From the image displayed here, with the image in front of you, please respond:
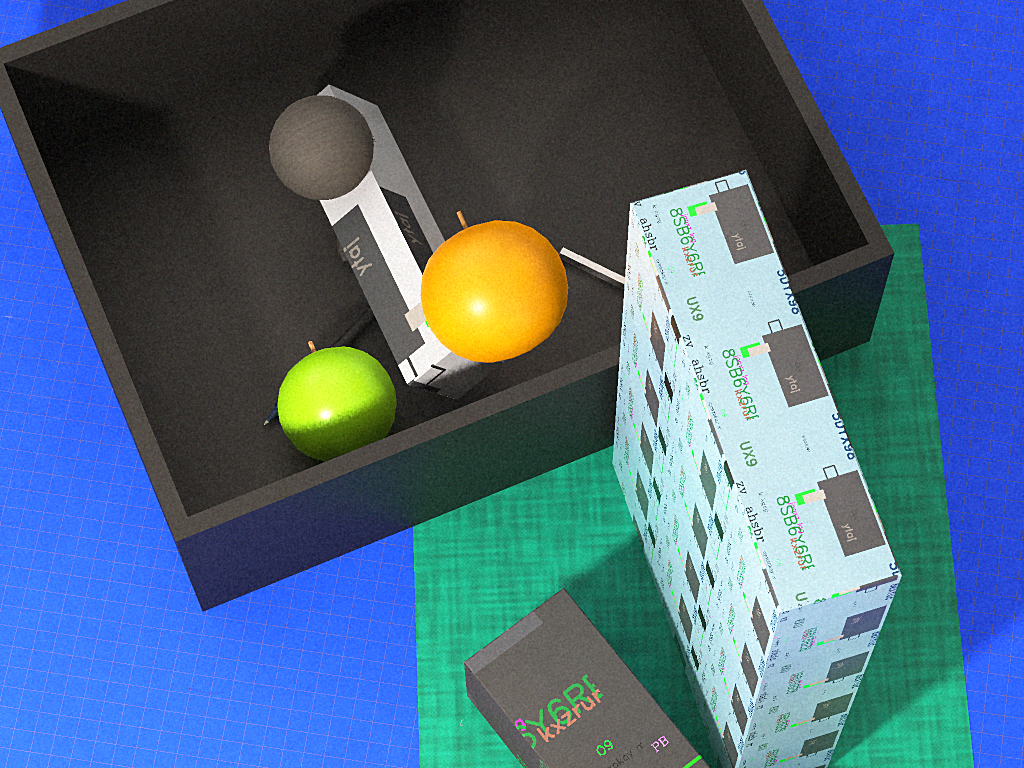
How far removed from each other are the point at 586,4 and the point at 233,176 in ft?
0.761

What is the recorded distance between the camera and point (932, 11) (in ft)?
5.457

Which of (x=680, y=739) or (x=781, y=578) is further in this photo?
(x=680, y=739)

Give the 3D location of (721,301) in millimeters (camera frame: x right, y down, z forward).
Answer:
(91, -36, 1230)

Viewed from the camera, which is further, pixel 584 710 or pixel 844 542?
pixel 584 710

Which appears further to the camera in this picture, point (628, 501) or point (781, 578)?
point (628, 501)

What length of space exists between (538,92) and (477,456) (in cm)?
25.9

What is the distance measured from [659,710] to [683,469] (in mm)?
174

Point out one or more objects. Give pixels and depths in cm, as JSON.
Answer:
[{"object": "box", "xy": [744, 481], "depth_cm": 119.9}]

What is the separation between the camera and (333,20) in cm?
162.5

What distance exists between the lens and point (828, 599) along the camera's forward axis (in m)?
1.183

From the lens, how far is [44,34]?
1527 millimetres

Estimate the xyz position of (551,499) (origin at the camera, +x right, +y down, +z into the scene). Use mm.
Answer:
(22, 63, 1553)

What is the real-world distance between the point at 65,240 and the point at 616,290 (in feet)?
1.033

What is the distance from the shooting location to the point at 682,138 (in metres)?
1.631

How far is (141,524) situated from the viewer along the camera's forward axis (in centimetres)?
155.1

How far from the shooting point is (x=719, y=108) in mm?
1637

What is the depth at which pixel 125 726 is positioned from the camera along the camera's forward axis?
1.509 meters
